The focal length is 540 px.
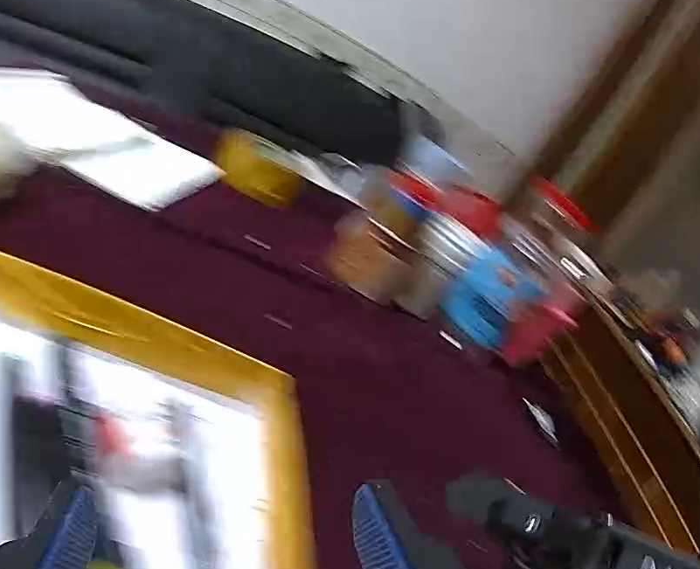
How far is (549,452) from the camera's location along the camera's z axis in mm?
606

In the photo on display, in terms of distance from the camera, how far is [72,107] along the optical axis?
53.6 cm

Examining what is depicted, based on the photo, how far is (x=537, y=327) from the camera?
69.7 cm

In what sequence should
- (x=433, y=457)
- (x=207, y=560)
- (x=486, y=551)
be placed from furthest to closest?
(x=433, y=457) → (x=486, y=551) → (x=207, y=560)

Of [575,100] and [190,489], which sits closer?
[190,489]

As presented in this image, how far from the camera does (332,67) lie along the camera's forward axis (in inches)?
64.82

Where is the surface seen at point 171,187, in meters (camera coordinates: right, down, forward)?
(-0.178, -0.102, 0.525)

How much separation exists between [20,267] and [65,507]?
0.209m

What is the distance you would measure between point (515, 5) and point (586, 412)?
4.432 feet

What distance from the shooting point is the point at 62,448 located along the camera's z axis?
0.693ft

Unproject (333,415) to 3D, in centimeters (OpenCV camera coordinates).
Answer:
(-1.1, 9.6, 39.3)

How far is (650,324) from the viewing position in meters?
1.276

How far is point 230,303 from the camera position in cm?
42.6

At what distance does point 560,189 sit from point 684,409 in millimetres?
899

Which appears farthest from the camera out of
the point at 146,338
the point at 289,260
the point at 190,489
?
the point at 289,260

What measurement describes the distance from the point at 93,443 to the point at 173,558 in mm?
67

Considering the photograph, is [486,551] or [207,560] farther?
[486,551]

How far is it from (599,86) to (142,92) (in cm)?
150.5

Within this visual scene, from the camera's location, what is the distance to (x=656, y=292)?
4.642 feet

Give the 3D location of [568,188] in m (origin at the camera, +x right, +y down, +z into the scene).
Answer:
(0.734, -0.327, 1.671)

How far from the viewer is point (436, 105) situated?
6.158 feet

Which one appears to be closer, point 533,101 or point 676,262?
point 676,262

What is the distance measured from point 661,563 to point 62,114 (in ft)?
2.012
